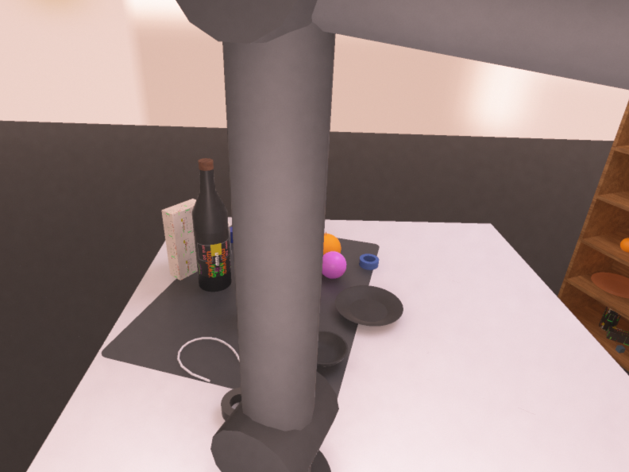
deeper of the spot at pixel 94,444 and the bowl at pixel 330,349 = bowl at pixel 330,349
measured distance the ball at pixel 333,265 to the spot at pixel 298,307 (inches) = 24.8
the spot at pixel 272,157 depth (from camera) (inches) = 12.7
